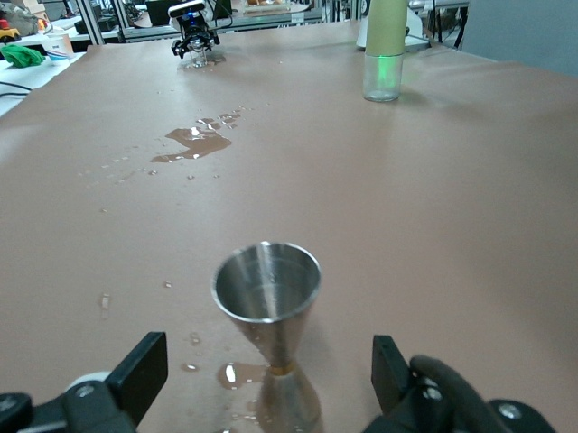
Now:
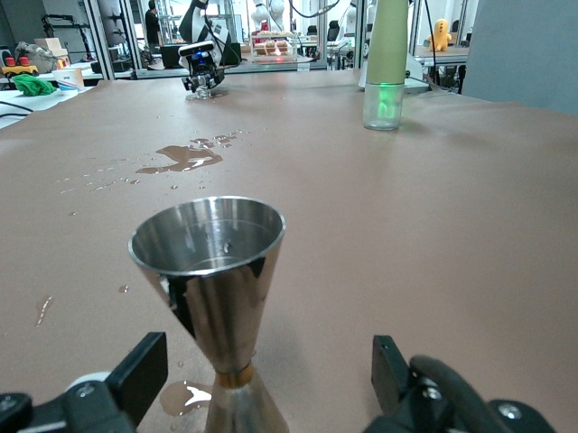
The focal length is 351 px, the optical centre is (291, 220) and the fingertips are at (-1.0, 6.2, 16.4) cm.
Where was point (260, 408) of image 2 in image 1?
[300, 388]
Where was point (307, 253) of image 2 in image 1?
[320, 243]
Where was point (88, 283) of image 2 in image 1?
[136, 280]
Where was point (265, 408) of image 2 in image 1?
[304, 388]
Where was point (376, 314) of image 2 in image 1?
[382, 300]
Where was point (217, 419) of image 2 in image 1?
[268, 395]
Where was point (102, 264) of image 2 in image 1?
[143, 261]
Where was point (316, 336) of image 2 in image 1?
[333, 320]
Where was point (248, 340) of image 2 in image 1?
[293, 346]
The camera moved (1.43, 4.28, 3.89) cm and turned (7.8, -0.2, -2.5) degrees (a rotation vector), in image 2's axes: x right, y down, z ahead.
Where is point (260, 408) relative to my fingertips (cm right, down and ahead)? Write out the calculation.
In image 1: (300, 388)
Lens distortion: small
Corrected for the turn = (300, 388) rotated by (-7.8, 0.2, 2.5) degrees = (293, 452)
Shift in y = 452 - 408 = 44 px
Pixels from centre = 452 - 220 = 232 px
Depth = (focal length * move down - pixels from centre * move ahead) / shift = (351 * 4.28 - 232 * 3.89) / 44 = (1502.28 - 902.48) / 44 = 599.8 / 44 = 13.6 cm
Right of the camera = (x - centre x) * depth / focal length = (260 - 291) * 13.6 / 351 = -1.2 cm
Down from the camera = (y - centre y) * depth / focal length = (408 - 220) * 13.6 / 351 = 7.3 cm
From the fingertips = (right, down, depth) - fingertips = (-1.2, 7.3, 13.6) - (-1.0, 6.2, 16.4) = (-0.2, 1.1, -2.8) cm
Would the fingertips close on that exact spot? maybe
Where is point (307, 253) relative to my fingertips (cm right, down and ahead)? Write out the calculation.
In image 1: (320, 243)
Lens distortion: small
Corrected for the turn = (320, 243) rotated by (-7.8, 0.2, 2.5) degrees = (320, 293)
Shift in y = 293 - 253 = 40 px
Pixels from centre = 293 - 220 = 73 px
Depth = (focal length * move down - pixels from centre * move ahead) / shift = (351 * 4.28 - 73 * 3.89) / 40 = (1502.28 - 283.97) / 40 = 1218.31 / 40 = 30.5 cm
Right of the camera = (x - centre x) * depth / focal length = (307 - 291) * 30.5 / 351 = 1.4 cm
Down from the camera = (y - centre y) * depth / focal length = (253 - 220) * 30.5 / 351 = 2.9 cm
From the fingertips = (right, down, depth) - fingertips = (1.4, 2.9, 30.5) - (-1.0, 6.2, 16.4) = (2.4, -3.3, 14.1) cm
Would the fingertips close on that exact spot? no
